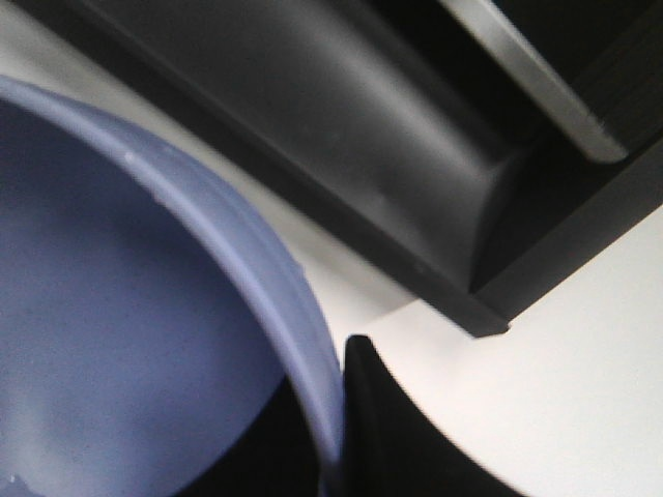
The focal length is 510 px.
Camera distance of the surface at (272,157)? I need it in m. Roughly 0.274 m
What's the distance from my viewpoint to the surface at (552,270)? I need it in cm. Roughly 28.6 cm
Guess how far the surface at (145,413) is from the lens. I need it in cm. Roughly 16.6 cm
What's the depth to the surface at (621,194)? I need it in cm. Roughly 26.3 cm
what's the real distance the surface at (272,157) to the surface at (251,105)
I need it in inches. Roughly 1.2 in
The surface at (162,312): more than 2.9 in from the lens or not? Yep
